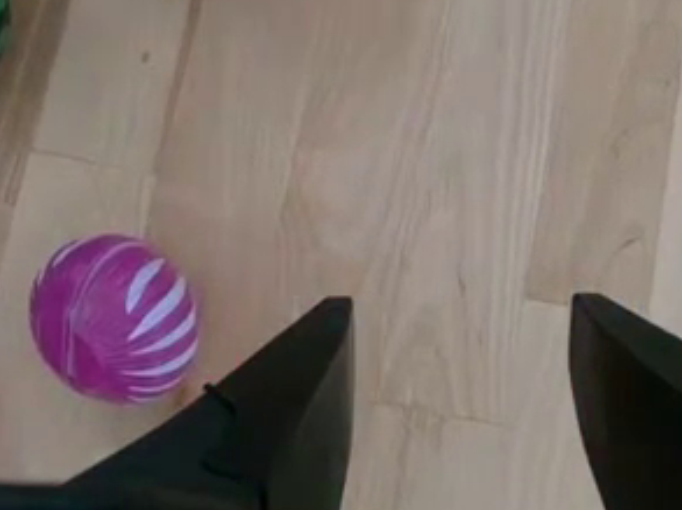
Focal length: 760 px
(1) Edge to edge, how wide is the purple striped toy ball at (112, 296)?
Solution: Roughly 4.9 cm
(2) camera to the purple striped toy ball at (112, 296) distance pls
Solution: Roughly 22.2 cm
